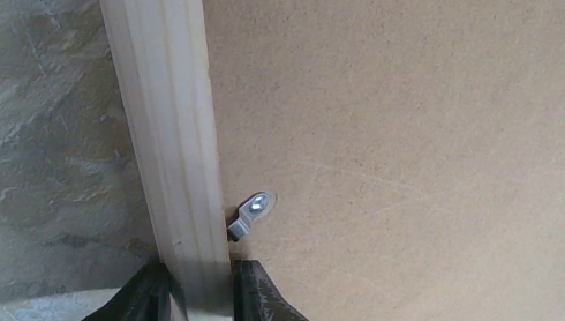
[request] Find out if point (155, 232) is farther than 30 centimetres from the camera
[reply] No
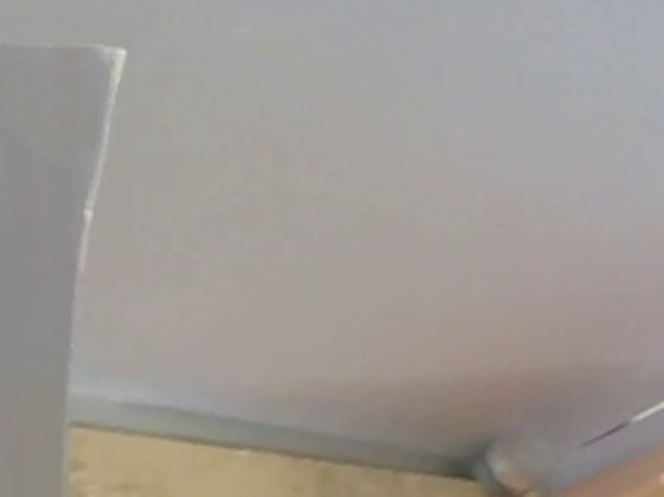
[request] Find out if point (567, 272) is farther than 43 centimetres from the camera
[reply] Yes
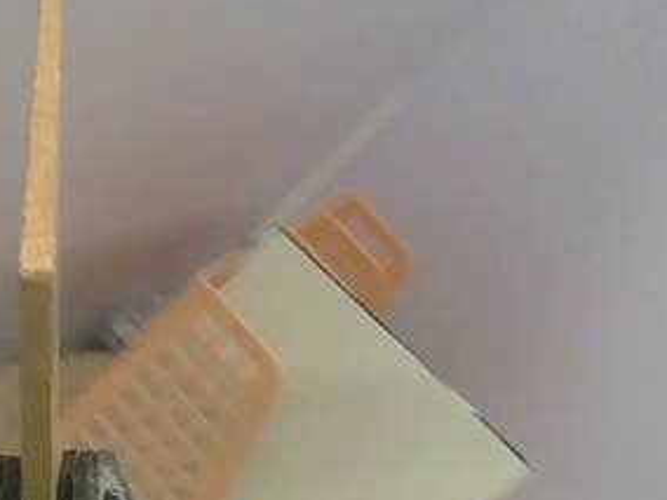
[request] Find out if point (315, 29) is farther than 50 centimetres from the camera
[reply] Yes
